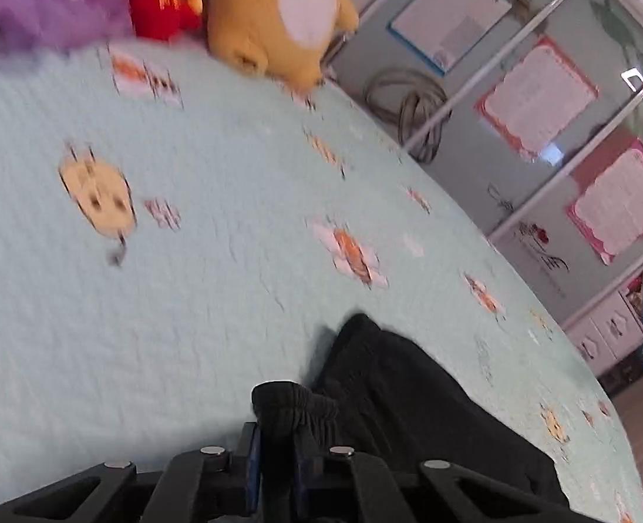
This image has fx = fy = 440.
Input: Say the depth of the surface at 612,231. No need to be exact. Answer in a sentence.
Output: From the viewpoint of this photo, the surface at 612,231 is 219 centimetres away.
Input: How much distance separates the camera from the surface at 591,78? No need to be exact. Answer in a sentence.
Output: The surface at 591,78 appears at a camera distance of 199 centimetres.
Input: What's farther from the viewpoint: the surface at 91,321 or the surface at 608,229? Answer in a sentence.
Output: In this photo, of the surface at 91,321 and the surface at 608,229, the more distant one is the surface at 608,229.
